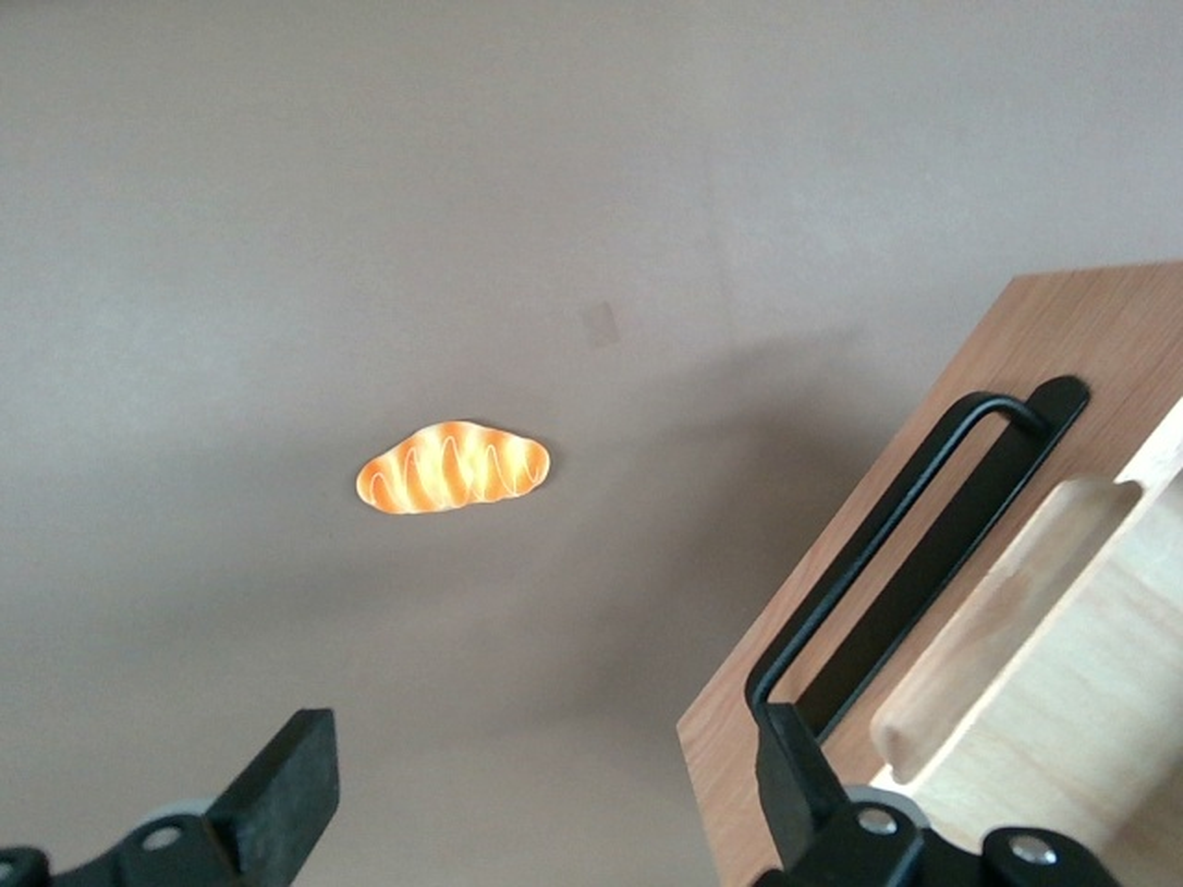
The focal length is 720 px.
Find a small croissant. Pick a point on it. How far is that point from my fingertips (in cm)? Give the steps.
Where the fingertips would meet: at (543, 683), depth ≈ 16.3 cm
Small croissant: at (450, 466), depth ≈ 50.9 cm
Ahead = object depth - fingertip depth = 50.9 - 16.3 = 34.6 cm
Right of the fingertips ≈ -9.2 cm
Down from the fingertips ≈ -4.3 cm
Straight-line distance = √(ahead² + right² + down²) = √(34.6² + (-9.2)² + (-4.3)²) = 36.1 cm
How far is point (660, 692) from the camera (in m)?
0.578
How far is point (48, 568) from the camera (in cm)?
52.6
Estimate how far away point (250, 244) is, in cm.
49.0
